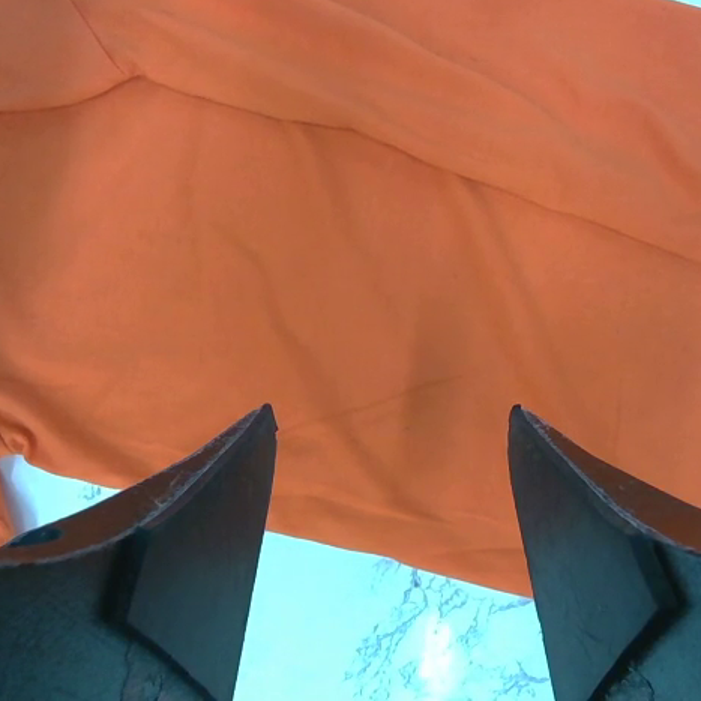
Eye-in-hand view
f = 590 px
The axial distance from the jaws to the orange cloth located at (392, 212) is 15.2 centimeters.
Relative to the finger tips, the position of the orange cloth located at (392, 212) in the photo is higher.
